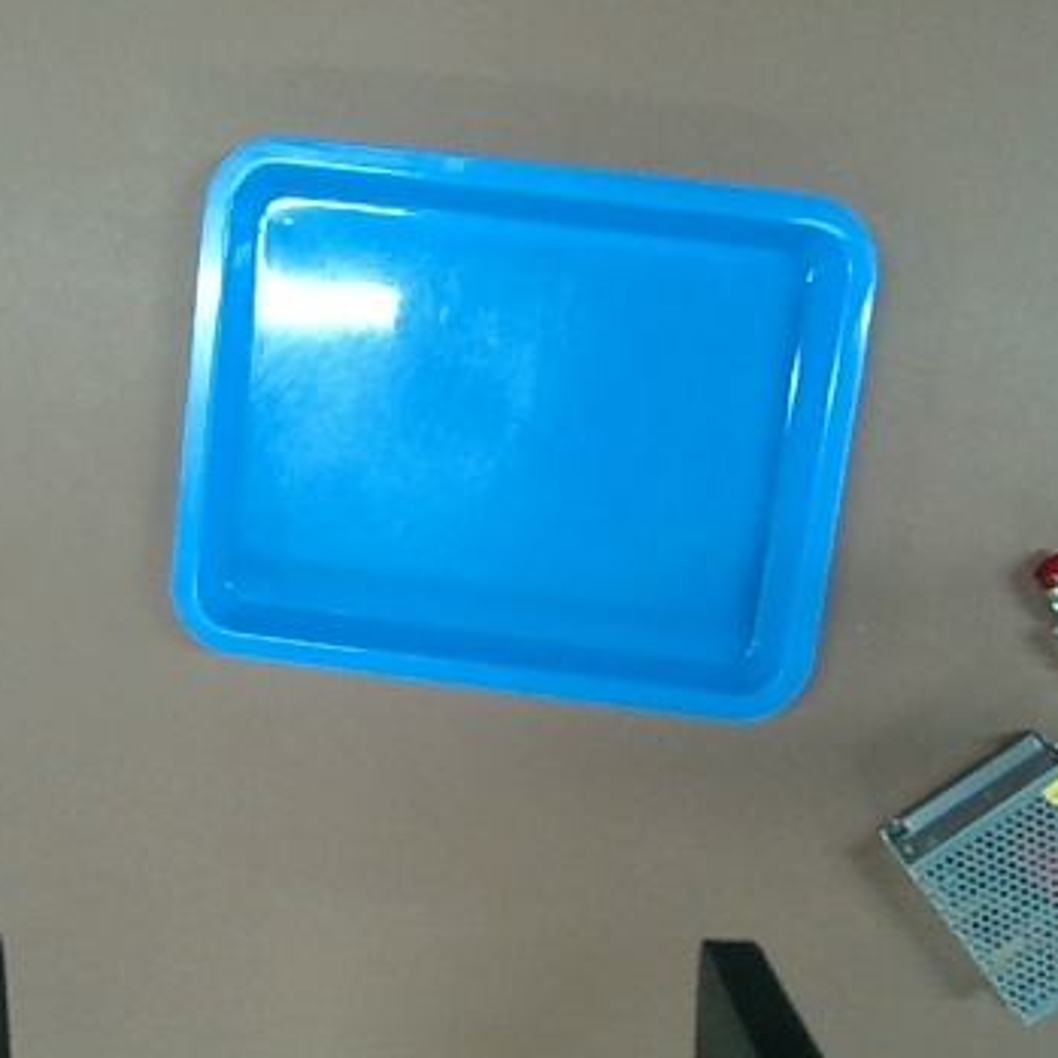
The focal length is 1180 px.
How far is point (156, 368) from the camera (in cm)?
62.8
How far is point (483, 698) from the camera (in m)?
0.642
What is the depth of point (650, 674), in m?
0.621
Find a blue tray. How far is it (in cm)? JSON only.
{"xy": [519, 413], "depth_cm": 62.0}
